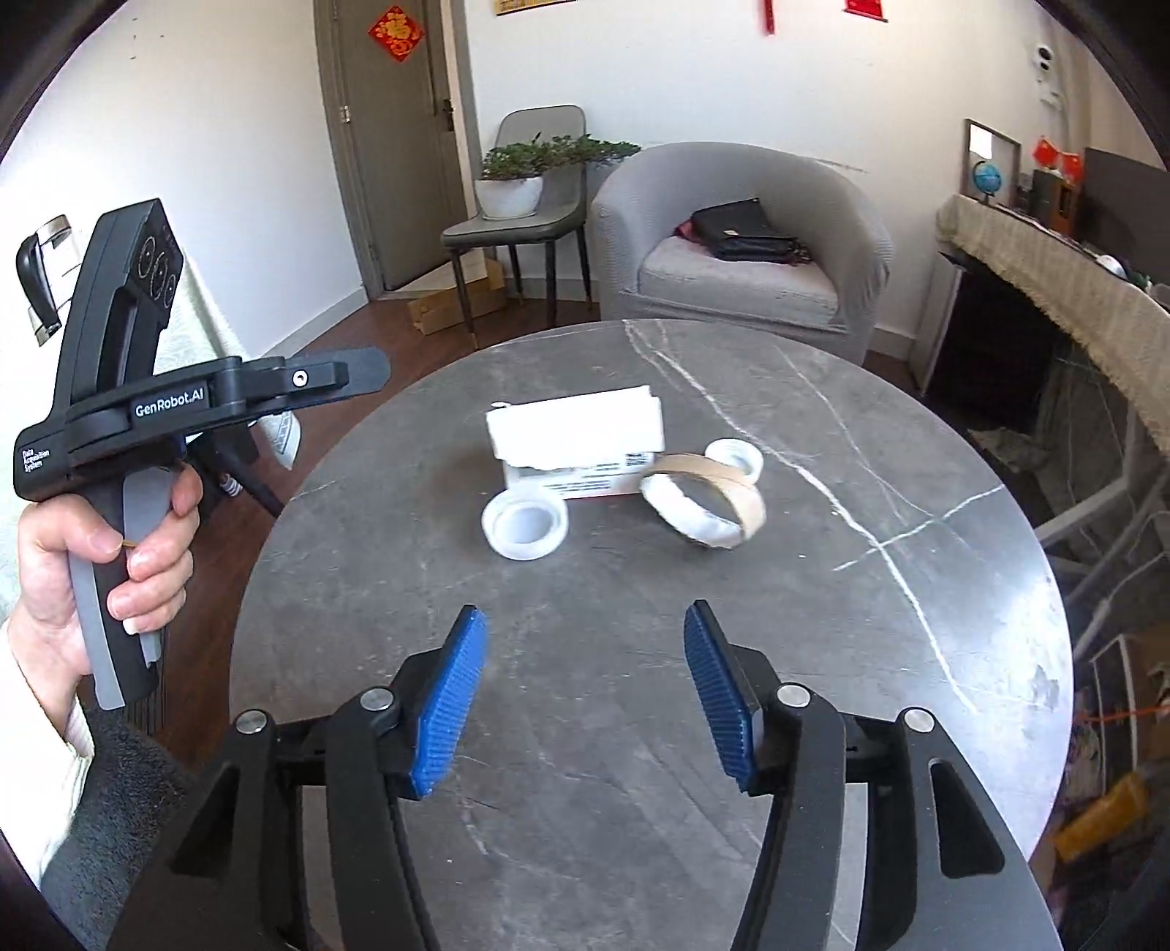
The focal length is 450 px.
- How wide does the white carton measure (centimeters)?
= 7.3
